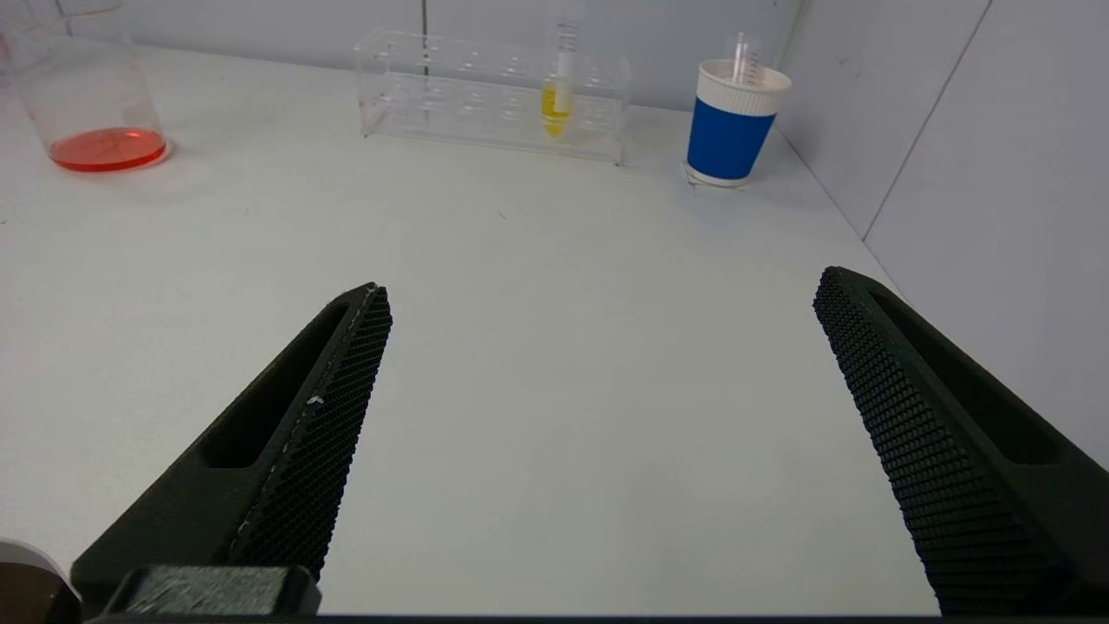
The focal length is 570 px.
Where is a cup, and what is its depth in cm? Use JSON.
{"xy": [737, 107], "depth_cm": 45.6}
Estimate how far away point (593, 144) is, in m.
0.53
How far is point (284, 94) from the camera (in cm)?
56.0
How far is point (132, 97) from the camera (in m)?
0.40
